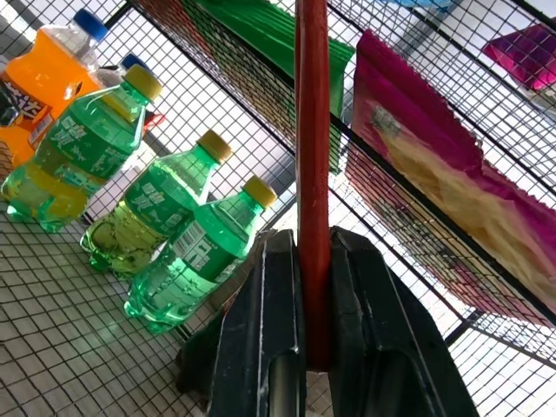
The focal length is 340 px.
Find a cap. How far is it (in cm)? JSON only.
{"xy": [213, 143], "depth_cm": 31.5}
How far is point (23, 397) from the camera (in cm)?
16.9
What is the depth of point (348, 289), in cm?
6.9
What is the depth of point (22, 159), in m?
0.30
